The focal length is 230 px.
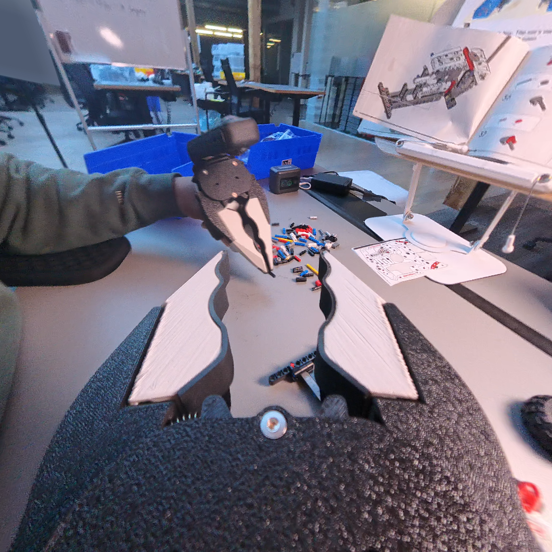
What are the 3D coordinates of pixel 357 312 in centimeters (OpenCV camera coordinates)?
(3.1, 1.4, 8.8)

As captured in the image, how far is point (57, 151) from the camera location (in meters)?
1.918

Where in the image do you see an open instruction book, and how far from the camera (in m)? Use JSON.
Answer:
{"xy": [448, 89], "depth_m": 0.335}

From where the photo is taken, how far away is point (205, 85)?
218.9cm

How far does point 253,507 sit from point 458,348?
0.335m

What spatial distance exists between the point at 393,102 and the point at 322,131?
5.425 metres

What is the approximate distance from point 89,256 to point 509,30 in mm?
661

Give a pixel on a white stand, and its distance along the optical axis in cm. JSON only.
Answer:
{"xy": [433, 239], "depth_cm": 45.8}

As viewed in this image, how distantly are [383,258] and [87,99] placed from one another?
3.238 metres

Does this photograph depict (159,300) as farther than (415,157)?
No

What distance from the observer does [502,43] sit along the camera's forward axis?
293 mm

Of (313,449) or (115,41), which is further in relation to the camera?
(115,41)

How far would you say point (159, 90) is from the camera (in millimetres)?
2417

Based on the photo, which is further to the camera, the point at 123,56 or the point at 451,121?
the point at 123,56

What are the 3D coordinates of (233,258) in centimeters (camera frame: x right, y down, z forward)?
(-7.4, -3.0, 39.9)

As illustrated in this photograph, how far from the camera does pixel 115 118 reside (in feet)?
8.138

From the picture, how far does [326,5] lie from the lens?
444.0cm

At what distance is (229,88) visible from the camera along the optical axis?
3146 millimetres

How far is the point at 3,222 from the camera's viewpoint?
304 millimetres
